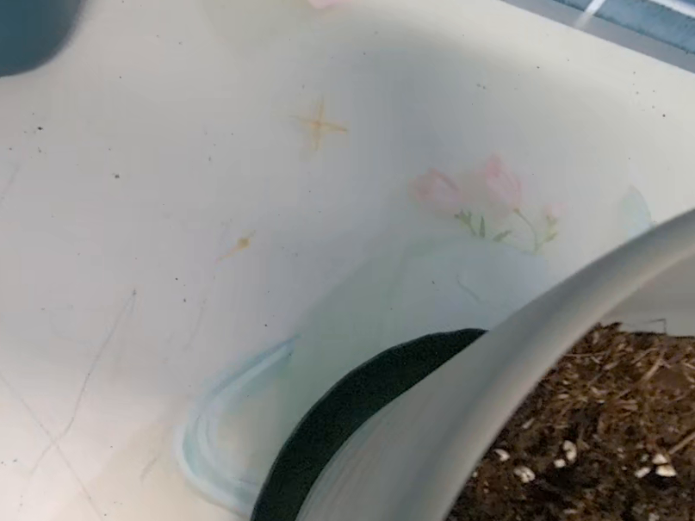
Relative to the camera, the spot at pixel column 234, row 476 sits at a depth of 9.1in.
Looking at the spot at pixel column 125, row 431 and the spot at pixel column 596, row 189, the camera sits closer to the spot at pixel column 125, row 431.
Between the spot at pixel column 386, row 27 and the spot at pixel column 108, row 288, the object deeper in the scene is the spot at pixel column 386, row 27.
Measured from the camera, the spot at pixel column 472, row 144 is 13.1in away.
